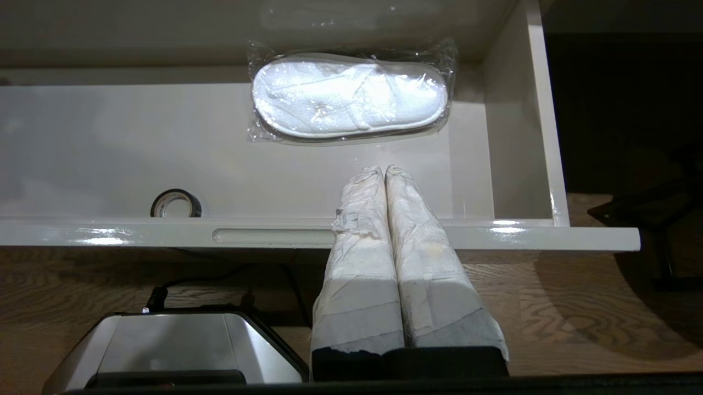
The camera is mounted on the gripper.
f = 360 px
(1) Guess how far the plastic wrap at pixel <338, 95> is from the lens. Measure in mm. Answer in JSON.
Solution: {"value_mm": 498}
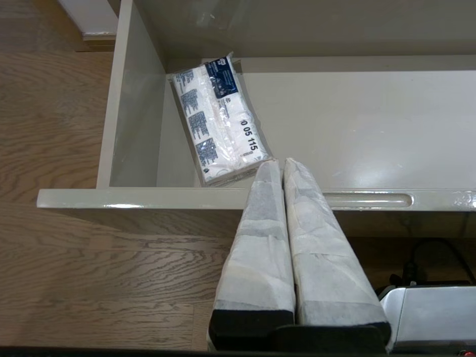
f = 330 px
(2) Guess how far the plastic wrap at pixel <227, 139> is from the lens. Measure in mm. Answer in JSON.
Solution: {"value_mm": 492}
